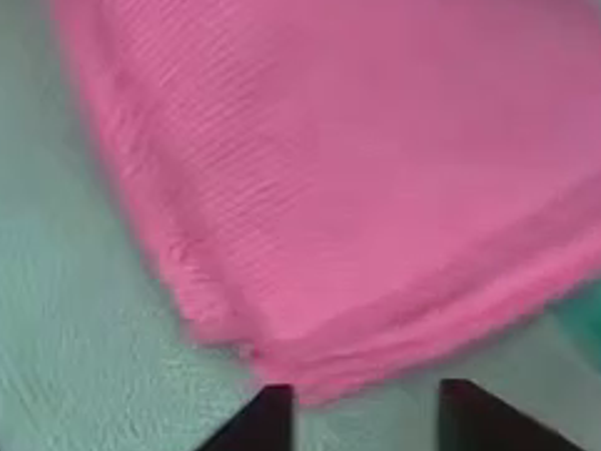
Query: What's the camera depth reading for the spot at (305, 439) in cm? Return JSON.
Result: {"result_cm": 16}
Query: What's the camera depth reading for the spot at (103, 133) in cm? Return JSON.
Result: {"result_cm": 16}
Query: What's the camera depth reading for the spot at (220, 148) in cm? Return JSON.
Result: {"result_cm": 15}
Query: What's the camera depth reading for the spot at (130, 100) in cm? Return JSON.
Result: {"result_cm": 15}
Query: What's the camera depth reading for the spot at (542, 315) in cm? Return JSON.
Result: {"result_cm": 17}
